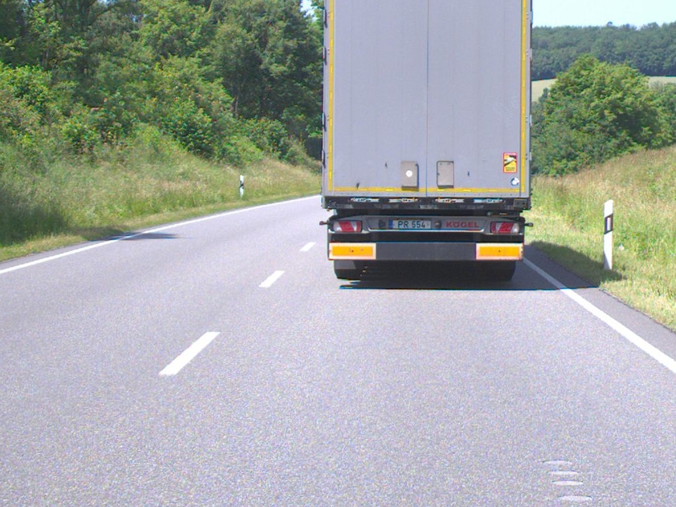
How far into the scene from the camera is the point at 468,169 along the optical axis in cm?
2699

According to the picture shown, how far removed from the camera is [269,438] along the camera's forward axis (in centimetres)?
1289

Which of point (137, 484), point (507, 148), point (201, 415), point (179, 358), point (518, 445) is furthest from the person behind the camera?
point (507, 148)

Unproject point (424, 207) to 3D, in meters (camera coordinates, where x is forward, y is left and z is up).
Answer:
(27.06, -1.02, 0.54)

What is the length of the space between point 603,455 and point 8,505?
135 inches

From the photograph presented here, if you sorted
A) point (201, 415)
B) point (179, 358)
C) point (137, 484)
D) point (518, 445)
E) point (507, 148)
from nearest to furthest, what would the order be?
point (137, 484)
point (518, 445)
point (201, 415)
point (179, 358)
point (507, 148)

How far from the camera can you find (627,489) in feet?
36.0

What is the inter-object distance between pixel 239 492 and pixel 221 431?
251 centimetres

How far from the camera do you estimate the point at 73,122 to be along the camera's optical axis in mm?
75870

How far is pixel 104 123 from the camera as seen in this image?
80.0m

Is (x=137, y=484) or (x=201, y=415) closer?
(x=137, y=484)

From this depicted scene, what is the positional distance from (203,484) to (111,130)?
229 feet

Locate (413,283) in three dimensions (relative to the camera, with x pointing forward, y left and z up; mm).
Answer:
(29633, -976, -391)

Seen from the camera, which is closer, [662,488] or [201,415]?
[662,488]

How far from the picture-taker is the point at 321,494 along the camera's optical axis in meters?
10.8

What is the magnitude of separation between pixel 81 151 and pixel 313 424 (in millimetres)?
62032

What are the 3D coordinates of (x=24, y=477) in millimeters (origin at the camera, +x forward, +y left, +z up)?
(11302, 1525, -1080)

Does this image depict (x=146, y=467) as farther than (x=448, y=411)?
No

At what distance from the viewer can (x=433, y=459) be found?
1204 centimetres

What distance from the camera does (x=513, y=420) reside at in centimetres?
1392

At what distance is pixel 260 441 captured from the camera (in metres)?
12.9

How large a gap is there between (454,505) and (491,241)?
700 inches

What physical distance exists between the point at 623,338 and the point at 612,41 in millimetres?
7273
